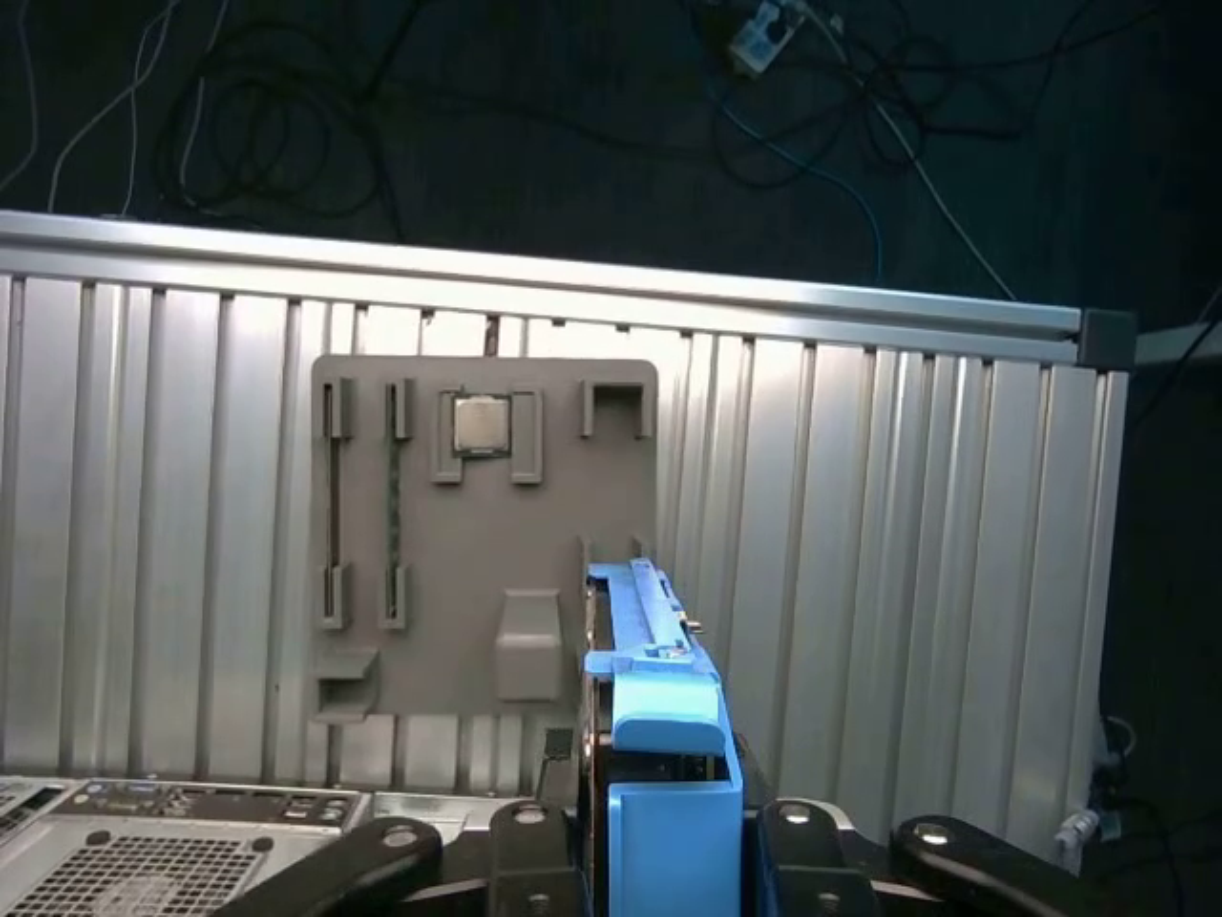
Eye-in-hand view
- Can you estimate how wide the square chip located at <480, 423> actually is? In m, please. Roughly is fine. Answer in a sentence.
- Measured across, the square chip located at <480, 423> comes to 0.03 m.
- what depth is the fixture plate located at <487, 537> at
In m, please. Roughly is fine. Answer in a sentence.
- The camera sees the fixture plate located at <487, 537> at a depth of 0.46 m.
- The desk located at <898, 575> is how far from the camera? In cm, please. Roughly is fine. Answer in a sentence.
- The z-distance from the camera to the desk located at <898, 575> is 49 cm.
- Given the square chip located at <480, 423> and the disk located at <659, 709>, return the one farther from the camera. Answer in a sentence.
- From the camera's viewpoint, the farther of the square chip located at <480, 423> and the disk located at <659, 709> is the square chip.
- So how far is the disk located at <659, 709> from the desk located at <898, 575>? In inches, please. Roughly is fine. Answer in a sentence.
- Between the disk located at <659, 709> and the desk located at <898, 575>, the distance is 16 in.
